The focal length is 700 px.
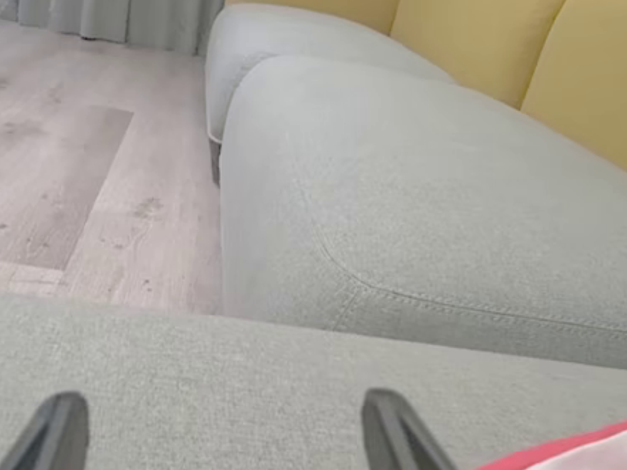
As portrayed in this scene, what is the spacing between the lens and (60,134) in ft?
6.060

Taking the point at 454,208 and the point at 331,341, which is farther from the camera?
the point at 454,208

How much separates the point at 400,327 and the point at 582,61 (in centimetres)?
105.9

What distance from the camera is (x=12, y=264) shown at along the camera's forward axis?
1107mm

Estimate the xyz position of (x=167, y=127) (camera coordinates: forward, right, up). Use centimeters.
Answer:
(214.3, -44.3, 32.3)

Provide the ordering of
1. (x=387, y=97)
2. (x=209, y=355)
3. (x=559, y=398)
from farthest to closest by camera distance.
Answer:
(x=387, y=97)
(x=559, y=398)
(x=209, y=355)

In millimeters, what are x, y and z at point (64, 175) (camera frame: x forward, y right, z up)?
(1568, -564, 138)

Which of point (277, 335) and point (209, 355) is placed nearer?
point (209, 355)

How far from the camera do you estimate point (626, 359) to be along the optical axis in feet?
1.871

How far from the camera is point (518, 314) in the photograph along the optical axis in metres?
0.556

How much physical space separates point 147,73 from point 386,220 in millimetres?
2388

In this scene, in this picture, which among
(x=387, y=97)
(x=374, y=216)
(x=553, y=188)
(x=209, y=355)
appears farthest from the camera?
(x=387, y=97)

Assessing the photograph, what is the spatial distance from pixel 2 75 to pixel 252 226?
1.838 m

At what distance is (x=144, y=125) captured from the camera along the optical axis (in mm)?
2087

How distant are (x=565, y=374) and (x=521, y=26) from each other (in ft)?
4.706

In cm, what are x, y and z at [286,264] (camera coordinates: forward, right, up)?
(62.9, -2.5, -2.7)

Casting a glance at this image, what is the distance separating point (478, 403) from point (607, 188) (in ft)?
2.041

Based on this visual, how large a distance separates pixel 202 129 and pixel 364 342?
1914mm

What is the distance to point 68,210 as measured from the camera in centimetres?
137.0

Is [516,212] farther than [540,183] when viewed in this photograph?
No

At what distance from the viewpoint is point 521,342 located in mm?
551

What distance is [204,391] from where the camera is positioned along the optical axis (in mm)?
271

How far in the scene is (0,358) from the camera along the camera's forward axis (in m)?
0.261
